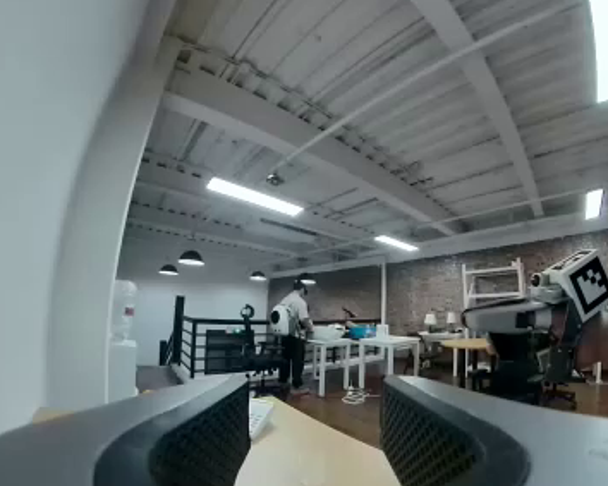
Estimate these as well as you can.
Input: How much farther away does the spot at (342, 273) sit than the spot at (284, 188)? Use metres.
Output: 2.13
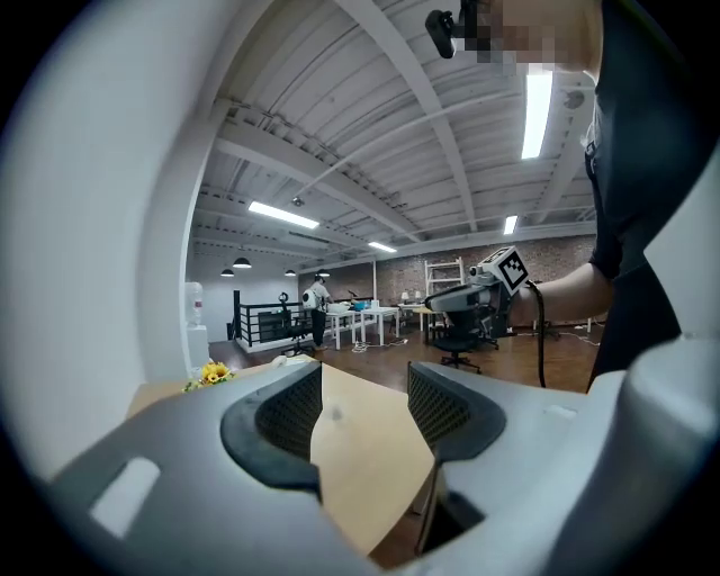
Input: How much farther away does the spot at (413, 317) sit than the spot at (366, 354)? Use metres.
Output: 2.17
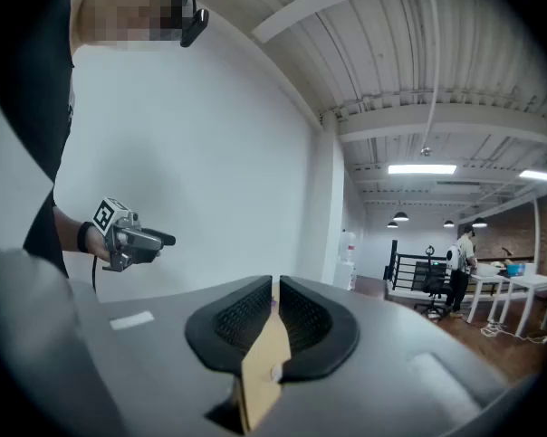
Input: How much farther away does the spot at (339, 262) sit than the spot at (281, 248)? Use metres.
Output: 0.68
